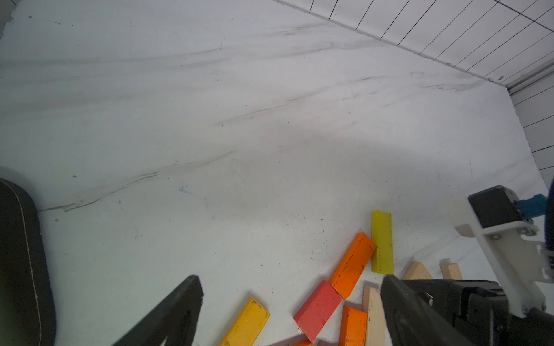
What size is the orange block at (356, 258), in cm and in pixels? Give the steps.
Actual span ≈ 8.7 cm
Edge pixels: (337, 291), (369, 238)
Apparent span = sqrt((369 - 337)^2 + (291 - 238)^2) = 62 px
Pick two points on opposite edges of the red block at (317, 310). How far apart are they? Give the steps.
Actual span ≈ 3.4 cm
Edge pixels: (306, 301), (328, 319)
Apparent span = sqrt((328 - 306)^2 + (319 - 301)^2) = 28 px
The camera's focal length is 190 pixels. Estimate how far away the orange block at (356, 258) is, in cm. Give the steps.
Distance = focal length * actual span / apparent span = 190 * 8.7 / 62 = 26.7 cm
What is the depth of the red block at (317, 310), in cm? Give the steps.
Distance = focal length * actual span / apparent span = 190 * 3.4 / 28 = 23.1 cm
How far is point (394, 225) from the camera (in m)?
0.33
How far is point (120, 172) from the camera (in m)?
0.24
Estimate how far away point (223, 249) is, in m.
0.25
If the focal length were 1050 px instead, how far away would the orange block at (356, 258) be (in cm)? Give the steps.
Distance = focal length * actual span / apparent span = 1050 * 8.7 / 62 = 147.3 cm
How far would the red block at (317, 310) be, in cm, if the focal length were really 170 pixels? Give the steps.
Distance = focal length * actual span / apparent span = 170 * 3.4 / 28 = 20.6 cm
